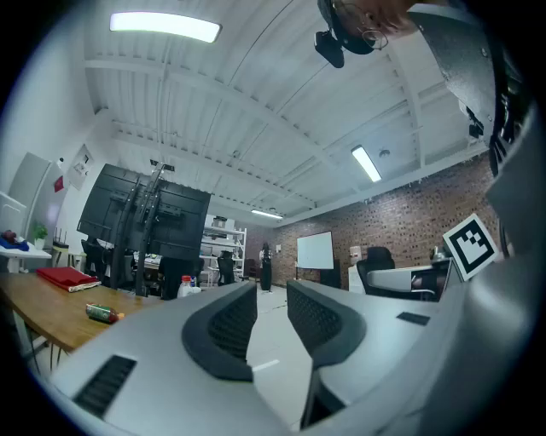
Estimate how far from the lens the spot at pixel [169, 176] is. Measure in meters. Just the number. Answer: 3.32
Estimate how far from the lens the spot at pixel [336, 170] is. Measure in meters. Just the number. Answer: 2.81
Estimate how far from the lens the spot at pixel [188, 251] is. Measure in meters. Just the number. Answer: 1.13
Estimate how far from the lens the spot at pixel [221, 220] is. Measure in meters. Just the number. Answer: 4.35
Estimate how far from the lens the spot at pixel [316, 191] is. Measure in meters. Just the number. Answer: 4.17
Estimate how far from the lens the spot at pixel [191, 216] is. Measure in meters. Just the number. Answer: 1.28
I'd like the distance from the camera to the spot at pixel [347, 192]. Measure in meters. Just the number. Answer: 4.09
